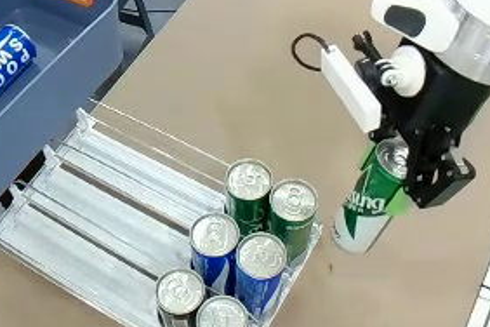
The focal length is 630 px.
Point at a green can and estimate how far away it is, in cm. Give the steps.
Position in the image: (294, 204)
Edges: (270, 220), (313, 220)
Span in the image = 313 − 270 = 43 px
Actual span ≈ 4.6 cm
Depth = focal length × actual span ÷ span in the image = 630 × 4.6 ÷ 43 = 67.4 cm
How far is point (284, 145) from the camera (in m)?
0.858
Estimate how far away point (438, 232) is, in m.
0.772
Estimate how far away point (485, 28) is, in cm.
40.3
